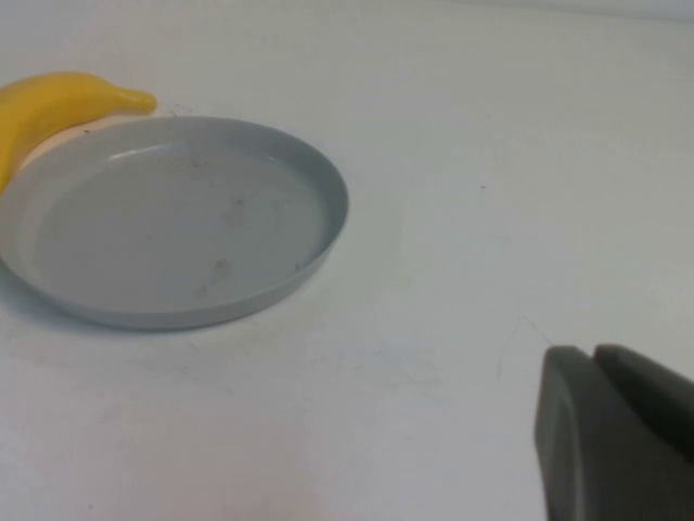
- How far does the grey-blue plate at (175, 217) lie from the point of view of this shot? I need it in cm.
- roughly 36.3 centimeters
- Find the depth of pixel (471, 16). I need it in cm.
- roughly 64.9 centimeters
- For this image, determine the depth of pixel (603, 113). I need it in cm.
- roughly 51.0 centimeters
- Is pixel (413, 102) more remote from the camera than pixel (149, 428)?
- yes
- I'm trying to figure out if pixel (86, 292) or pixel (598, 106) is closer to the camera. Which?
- pixel (86, 292)
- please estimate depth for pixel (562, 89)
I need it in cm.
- roughly 53.7 centimeters
